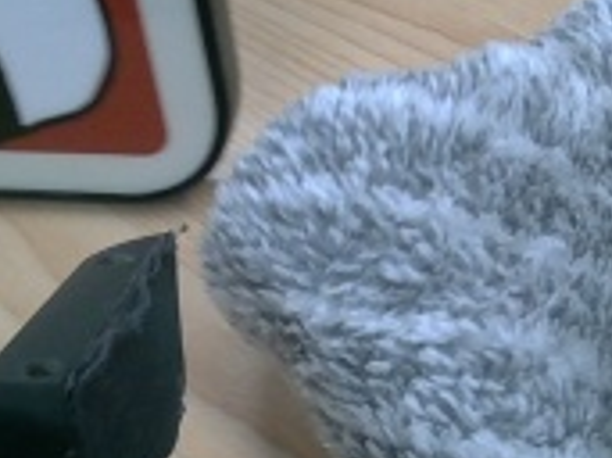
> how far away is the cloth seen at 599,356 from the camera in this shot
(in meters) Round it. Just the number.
0.09
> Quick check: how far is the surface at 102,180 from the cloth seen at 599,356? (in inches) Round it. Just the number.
5
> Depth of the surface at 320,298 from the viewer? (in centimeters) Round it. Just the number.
9
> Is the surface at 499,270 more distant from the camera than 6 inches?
Nope
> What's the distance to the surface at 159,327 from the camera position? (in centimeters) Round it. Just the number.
9
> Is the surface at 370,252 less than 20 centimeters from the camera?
Yep
